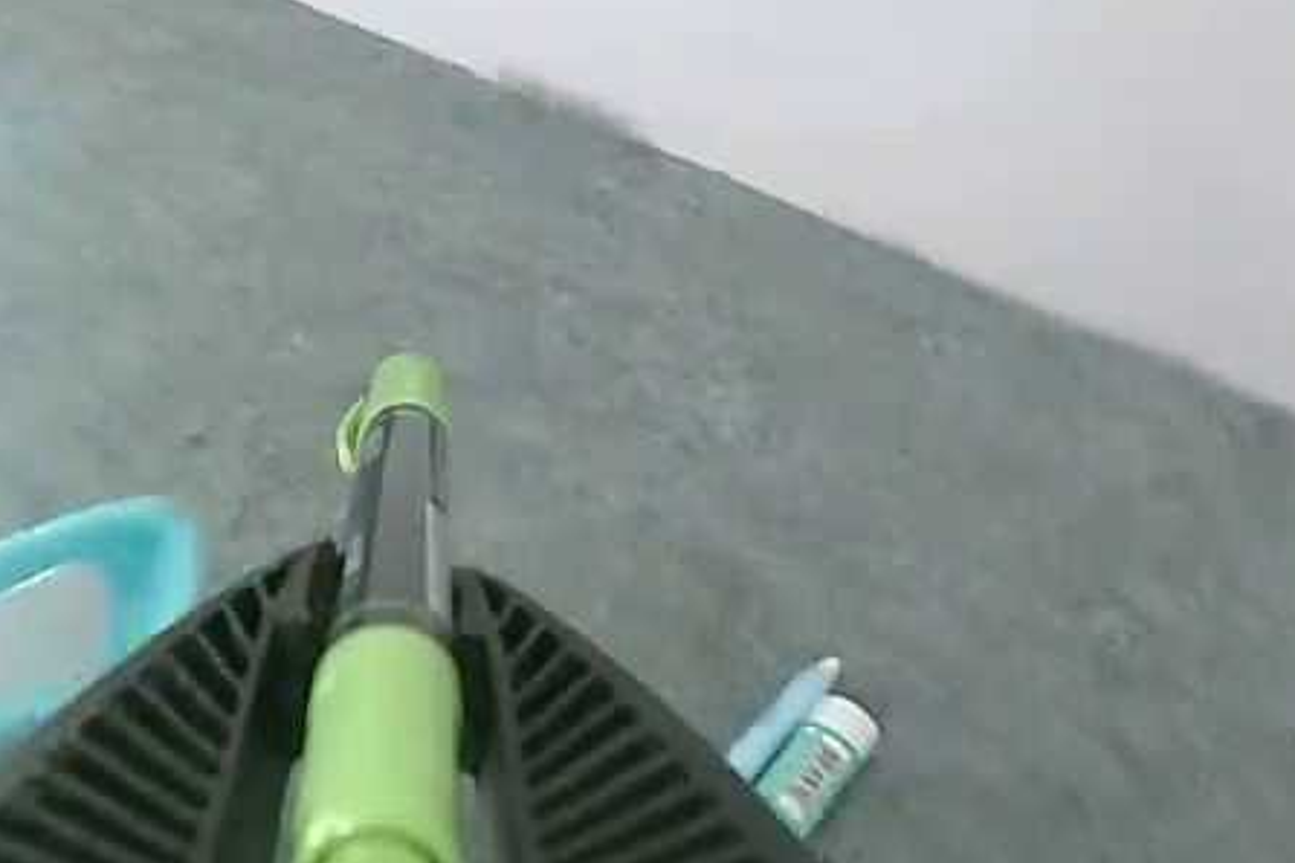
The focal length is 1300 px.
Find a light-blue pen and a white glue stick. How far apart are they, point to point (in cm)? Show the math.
Light-blue pen: at (809, 687), depth ≈ 40.6 cm
White glue stick: at (830, 748), depth ≈ 38.9 cm
Gap in the image plane ≈ 1.4 cm
Depth gap = 40.6 - 38.9 = 1.7 cm
Distance = sqrt(gap in the image plane^2 + depth gap^2) = sqrt(1.4^2 + 1.7^2) = 2.2 cm
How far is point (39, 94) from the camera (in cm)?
53.5
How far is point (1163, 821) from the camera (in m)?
0.399
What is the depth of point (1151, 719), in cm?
41.7
